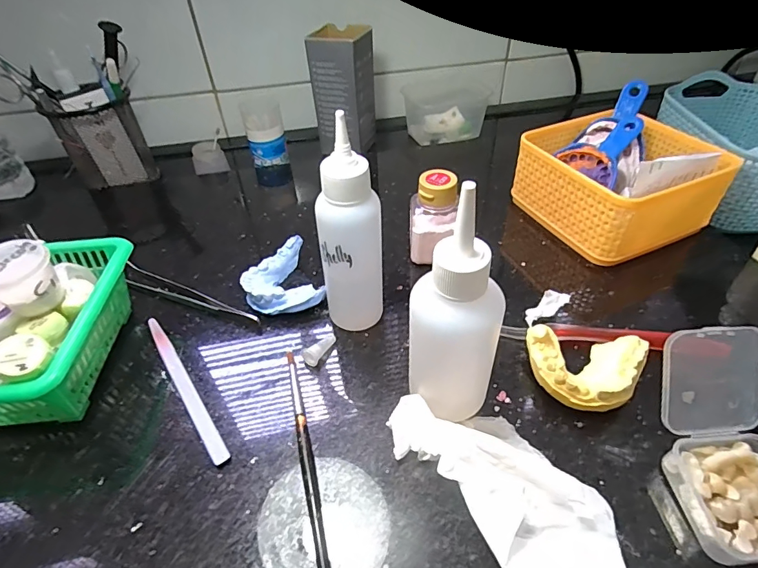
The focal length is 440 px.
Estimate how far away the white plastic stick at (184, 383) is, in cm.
28.6
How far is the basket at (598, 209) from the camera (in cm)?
39.1
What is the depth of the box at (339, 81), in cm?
51.8
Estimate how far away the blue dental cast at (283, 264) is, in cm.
34.2
